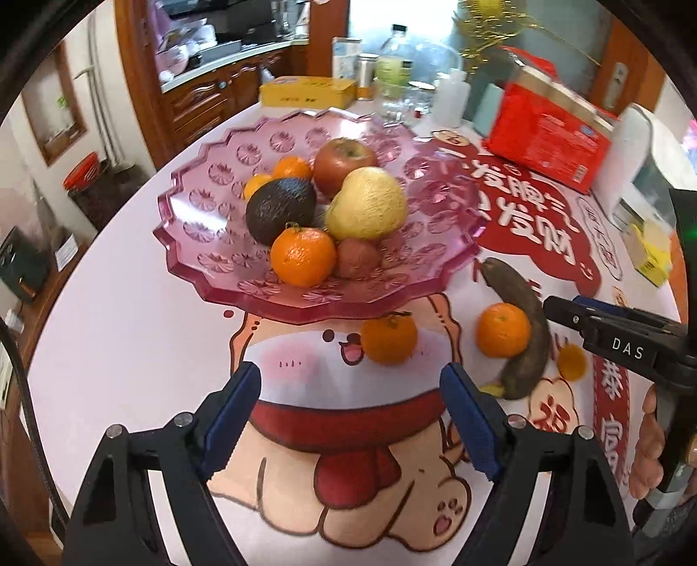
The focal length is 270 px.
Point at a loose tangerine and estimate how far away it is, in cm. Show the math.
Location: (389, 338)
Opposite edges: (362, 348), (417, 332)
Size in the image = √((417 − 362)² + (348 − 332)²) = 57 px
True size ≈ 3.9 cm
Depth = focal length × true size ÷ size in the image = 270 × 3.9 ÷ 57 = 18.5 cm
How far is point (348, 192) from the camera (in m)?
0.187
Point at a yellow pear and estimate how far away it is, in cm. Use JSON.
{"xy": [368, 205], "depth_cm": 18.3}
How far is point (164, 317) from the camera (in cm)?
19.6
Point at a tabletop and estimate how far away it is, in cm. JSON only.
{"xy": [131, 348], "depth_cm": 17.8}
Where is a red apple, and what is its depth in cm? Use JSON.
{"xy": [344, 163], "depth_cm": 22.4}
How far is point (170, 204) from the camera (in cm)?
17.9
